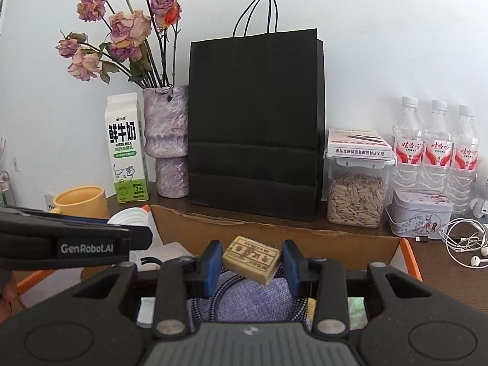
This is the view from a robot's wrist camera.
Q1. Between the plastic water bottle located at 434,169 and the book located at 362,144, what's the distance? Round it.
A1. Straight line: 7 in.

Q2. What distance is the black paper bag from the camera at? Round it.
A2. Roughly 19 in.

